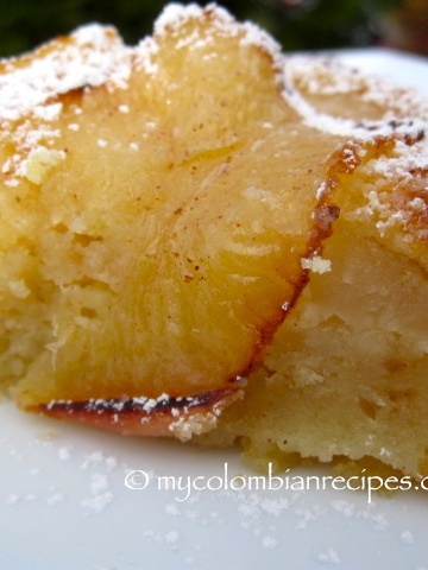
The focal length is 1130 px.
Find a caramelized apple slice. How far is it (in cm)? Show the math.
Position in the image: (149, 413)
Endpoints: (35, 409), (241, 394)
Apparent size = sqrt((241 - 35)^2 + (409 - 394)^2) = 207 px
Real size: about 3.2 cm
Depth = focal length * real size / apparent size = 1130 * 3.2 / 207 = 17.5 cm
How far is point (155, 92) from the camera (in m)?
0.198
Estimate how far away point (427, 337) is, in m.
0.169
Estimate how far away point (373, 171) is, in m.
0.171
